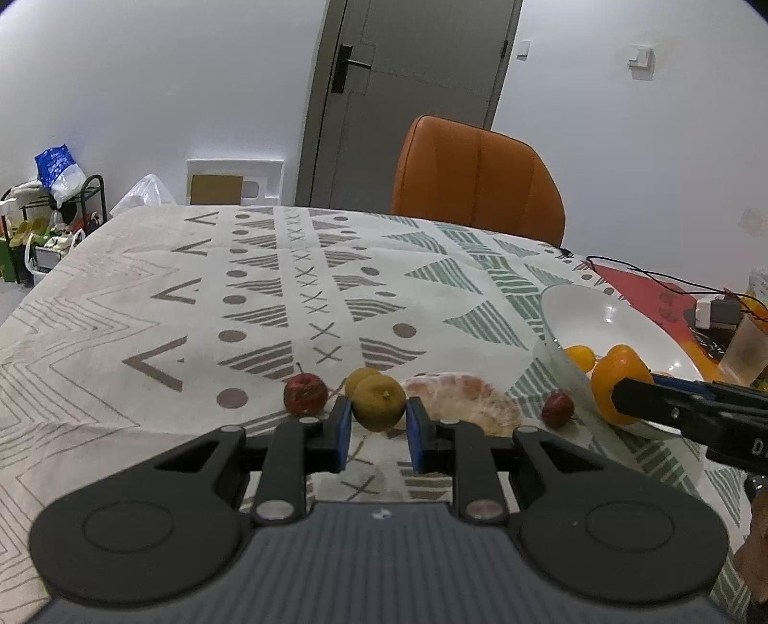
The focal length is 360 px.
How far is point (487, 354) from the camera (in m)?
0.274
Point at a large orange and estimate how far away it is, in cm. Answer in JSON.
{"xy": [619, 363], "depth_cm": 16.4}
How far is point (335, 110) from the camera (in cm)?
139.8
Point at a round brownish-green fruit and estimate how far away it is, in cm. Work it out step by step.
Position in the image: (377, 397)
Edge pixels: (367, 429), (388, 376)
Apparent size = √((388 − 367)² + (429 − 376)²) = 57 px
Physical size ≈ 2.4 cm
Depth = focal length × physical size ÷ apparent size = 360 × 2.4 ÷ 57 = 15.2 cm
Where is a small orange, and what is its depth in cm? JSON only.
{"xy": [585, 354], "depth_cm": 26.4}
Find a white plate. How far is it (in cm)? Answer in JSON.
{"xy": [580, 315], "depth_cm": 32.9}
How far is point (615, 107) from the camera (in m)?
0.841
